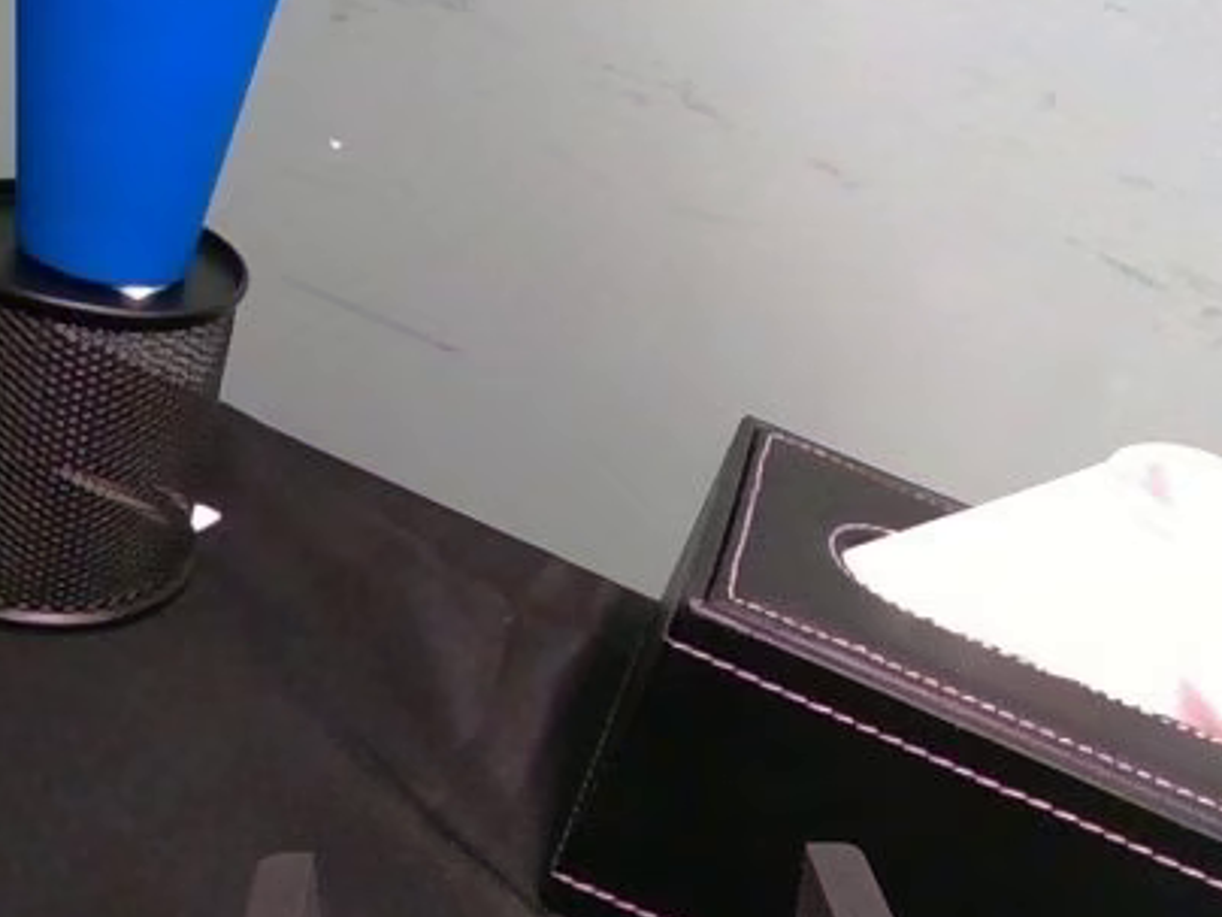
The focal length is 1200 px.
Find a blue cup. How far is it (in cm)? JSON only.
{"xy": [143, 10], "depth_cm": 26.0}
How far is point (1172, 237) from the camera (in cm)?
57.0
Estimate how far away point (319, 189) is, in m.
0.714
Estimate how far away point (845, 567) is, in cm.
29.3
